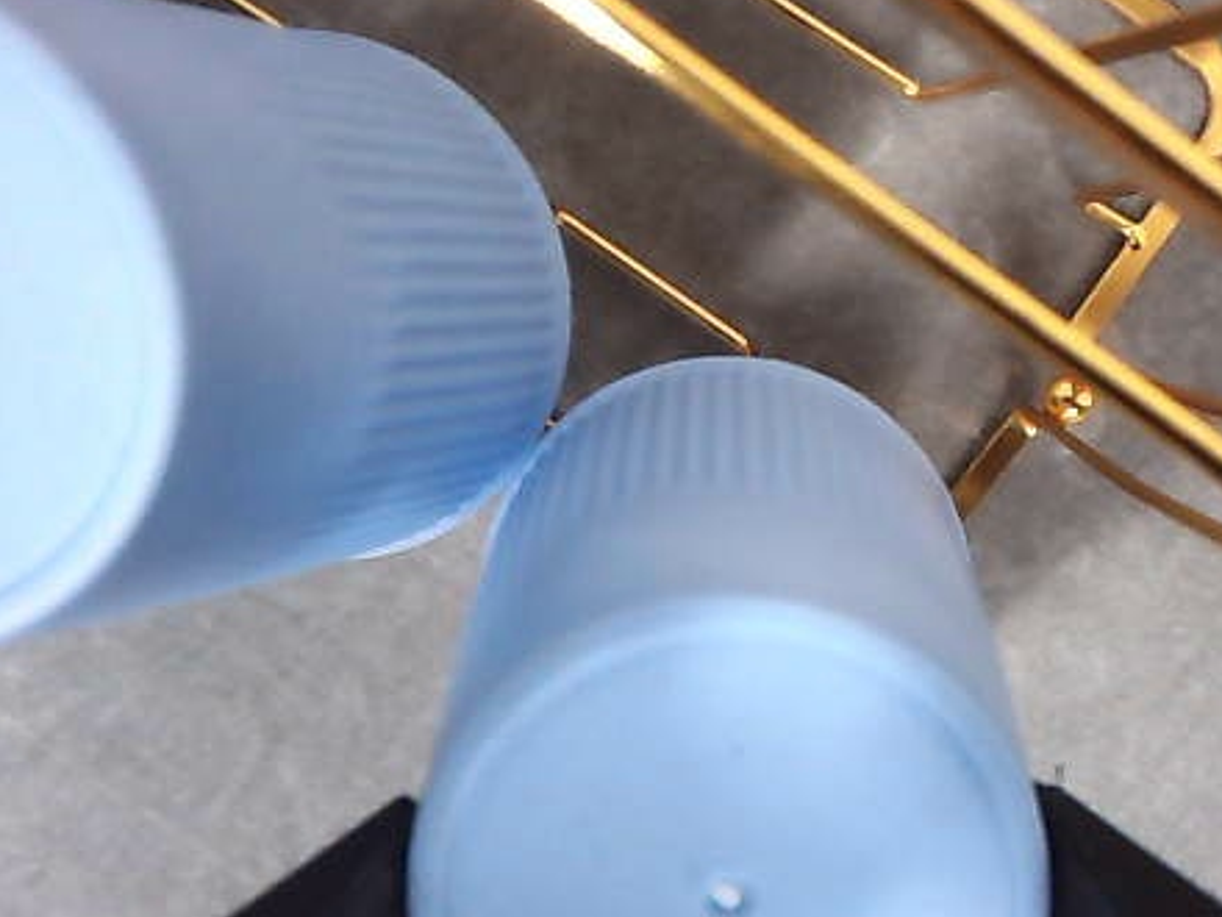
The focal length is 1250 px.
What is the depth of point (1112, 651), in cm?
25.5
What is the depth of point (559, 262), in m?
0.192
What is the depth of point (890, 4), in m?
0.227
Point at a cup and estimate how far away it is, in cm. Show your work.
Location: (729, 860)
Edge pixels: (451, 705), (1042, 859)
Size in pixels = sqrt((1042 - 451)^2 + (859 - 705)^2) = 611 px
Physical size: about 5.2 cm
Distance = focal length * physical size / size in pixels = 1250 * 5.2 / 611 = 10.6 cm
